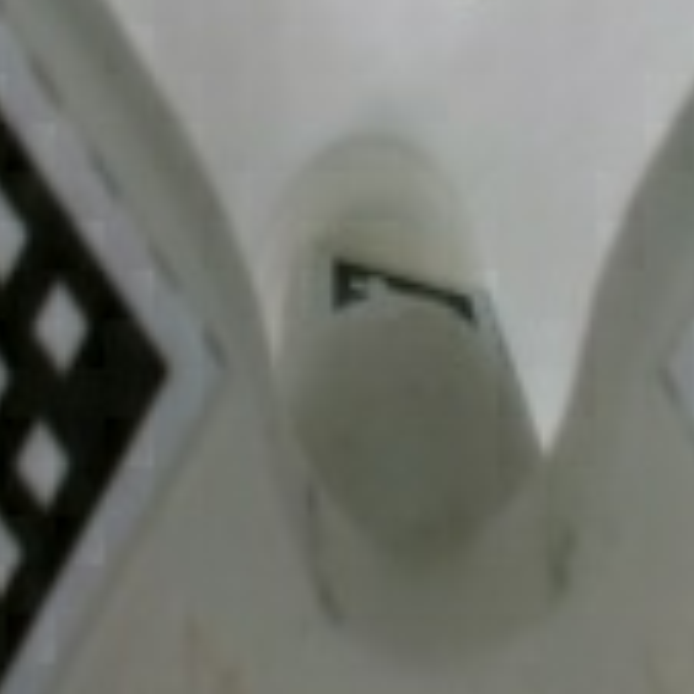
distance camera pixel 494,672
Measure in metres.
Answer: Its depth is about 0.066 m.
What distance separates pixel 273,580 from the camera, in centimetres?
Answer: 6.5 cm from the camera.
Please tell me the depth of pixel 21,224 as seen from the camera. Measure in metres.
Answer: Approximately 0.058 m.
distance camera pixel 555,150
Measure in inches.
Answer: Roughly 6.7 in.
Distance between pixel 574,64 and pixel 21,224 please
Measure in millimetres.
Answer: My estimate is 126 mm.
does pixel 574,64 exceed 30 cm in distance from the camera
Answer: No
